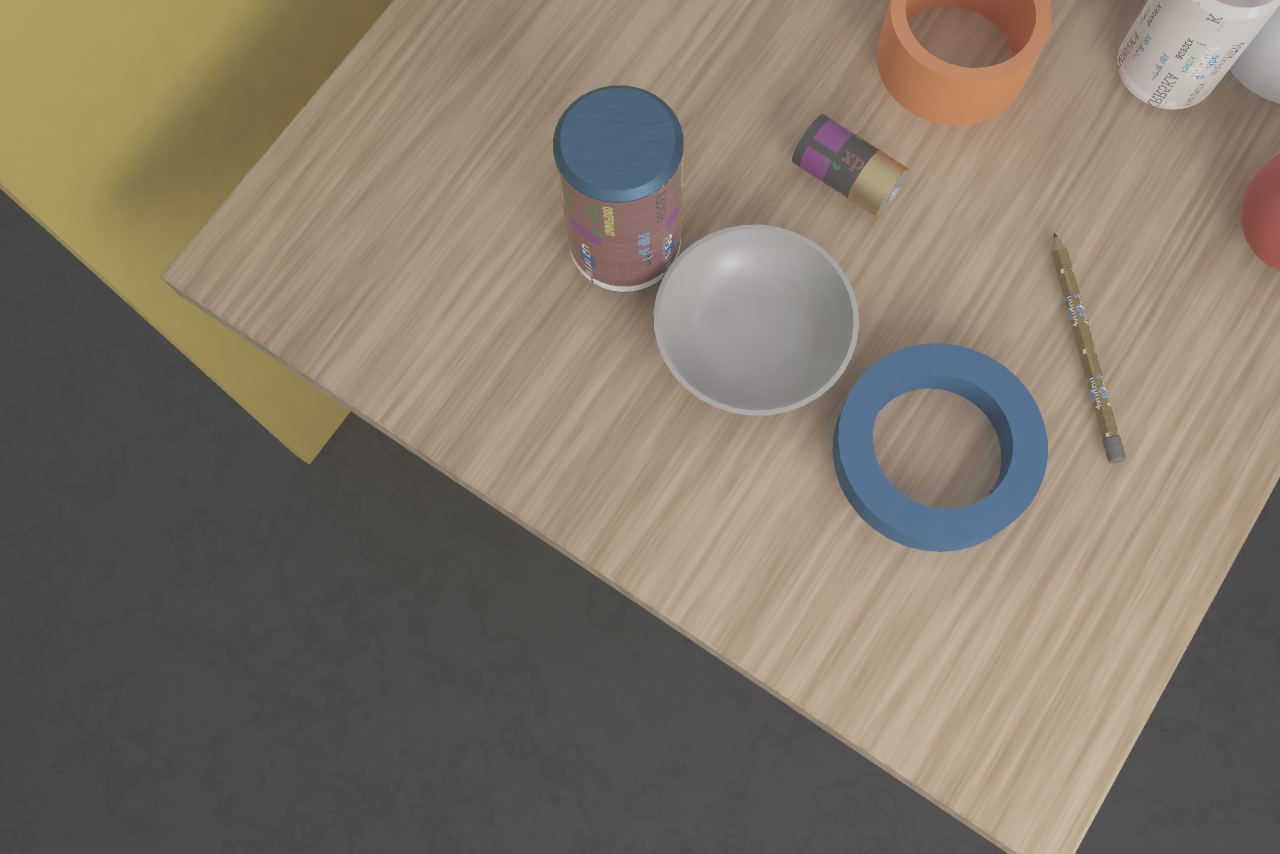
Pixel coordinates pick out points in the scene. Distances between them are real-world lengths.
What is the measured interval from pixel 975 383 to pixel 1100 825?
73.5 cm

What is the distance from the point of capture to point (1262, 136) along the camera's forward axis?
0.73m

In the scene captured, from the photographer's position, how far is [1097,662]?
2.113 feet

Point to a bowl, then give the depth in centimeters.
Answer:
[756,320], 69.9 centimeters

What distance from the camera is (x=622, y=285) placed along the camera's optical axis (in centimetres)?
69.6

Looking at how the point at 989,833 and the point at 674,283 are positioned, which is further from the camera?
the point at 674,283

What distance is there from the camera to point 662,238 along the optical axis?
656 mm

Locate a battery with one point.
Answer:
(849, 165)

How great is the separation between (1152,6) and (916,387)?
0.26 metres

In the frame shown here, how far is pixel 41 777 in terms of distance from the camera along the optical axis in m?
1.23

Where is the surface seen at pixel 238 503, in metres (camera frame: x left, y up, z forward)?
(0.438, -0.083, 1.313)

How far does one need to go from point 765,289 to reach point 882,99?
149 millimetres

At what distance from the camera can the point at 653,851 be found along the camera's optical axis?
1.20 metres

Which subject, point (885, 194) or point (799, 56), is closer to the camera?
point (885, 194)

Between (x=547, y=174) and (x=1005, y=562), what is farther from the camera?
(x=547, y=174)

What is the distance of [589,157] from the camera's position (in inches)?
23.60

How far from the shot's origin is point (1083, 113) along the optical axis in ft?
2.42

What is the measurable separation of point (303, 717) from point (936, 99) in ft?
2.94

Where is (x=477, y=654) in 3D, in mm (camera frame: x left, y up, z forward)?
(170, -238, 1261)
